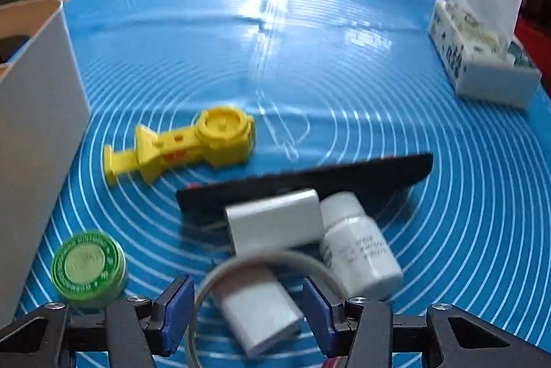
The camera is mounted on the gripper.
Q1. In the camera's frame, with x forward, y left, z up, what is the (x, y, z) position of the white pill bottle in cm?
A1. (19.1, -5.5, -2.5)

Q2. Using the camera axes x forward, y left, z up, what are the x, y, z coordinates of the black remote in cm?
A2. (21.2, -3.0, 1.1)

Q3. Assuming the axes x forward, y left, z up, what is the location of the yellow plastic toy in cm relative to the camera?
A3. (26.4, 4.8, 3.9)

